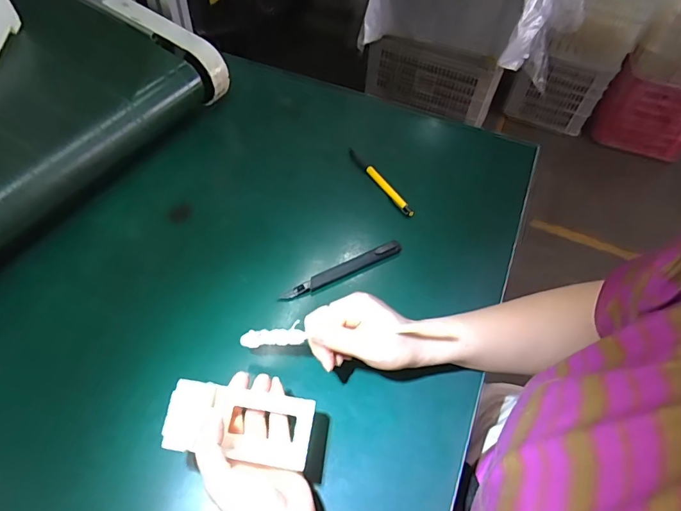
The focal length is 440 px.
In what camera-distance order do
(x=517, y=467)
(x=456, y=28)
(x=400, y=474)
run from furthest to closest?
(x=456, y=28)
(x=400, y=474)
(x=517, y=467)

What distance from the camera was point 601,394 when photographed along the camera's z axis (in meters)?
0.26

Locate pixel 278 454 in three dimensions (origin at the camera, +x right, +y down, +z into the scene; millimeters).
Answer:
(-52, 168, 365)

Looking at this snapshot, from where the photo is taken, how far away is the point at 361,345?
37.2cm

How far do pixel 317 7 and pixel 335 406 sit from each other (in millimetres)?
2412

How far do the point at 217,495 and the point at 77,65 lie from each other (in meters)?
0.53

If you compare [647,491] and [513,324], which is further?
[513,324]

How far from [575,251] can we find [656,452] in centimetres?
153.3

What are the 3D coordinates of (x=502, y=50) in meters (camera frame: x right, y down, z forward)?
(0.579, -0.733, 1.603)

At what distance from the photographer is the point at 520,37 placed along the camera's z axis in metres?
1.52

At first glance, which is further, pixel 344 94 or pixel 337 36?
pixel 337 36

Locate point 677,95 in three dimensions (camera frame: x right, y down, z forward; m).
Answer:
(1.246, -0.591, 1.650)

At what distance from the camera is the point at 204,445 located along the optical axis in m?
0.32

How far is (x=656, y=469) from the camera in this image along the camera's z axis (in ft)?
0.70

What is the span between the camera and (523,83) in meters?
1.76

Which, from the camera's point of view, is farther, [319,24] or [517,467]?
[319,24]

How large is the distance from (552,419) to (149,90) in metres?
0.56

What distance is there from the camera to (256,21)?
1.89 metres

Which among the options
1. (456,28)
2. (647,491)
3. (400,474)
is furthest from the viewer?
(456,28)

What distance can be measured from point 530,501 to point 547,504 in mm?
13

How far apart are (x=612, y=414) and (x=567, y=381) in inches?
2.19

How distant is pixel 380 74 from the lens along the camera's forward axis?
1.87m

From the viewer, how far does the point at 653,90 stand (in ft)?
5.51
